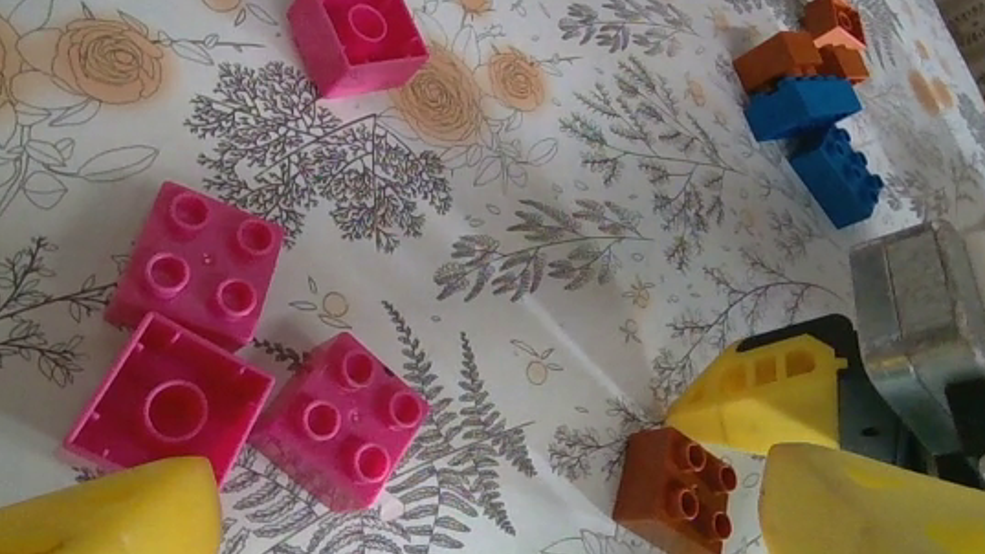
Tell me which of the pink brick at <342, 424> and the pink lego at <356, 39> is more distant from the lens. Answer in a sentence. From the camera's viewpoint, the farther of the pink brick at <342, 424> and the pink lego at <356, 39> is the pink lego.
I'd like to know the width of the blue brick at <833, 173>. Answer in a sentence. The breadth of the blue brick at <833, 173> is about 0.034 m.
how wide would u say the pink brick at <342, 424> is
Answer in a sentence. To grasp the pink brick at <342, 424>, the gripper must open about 0.033 m.
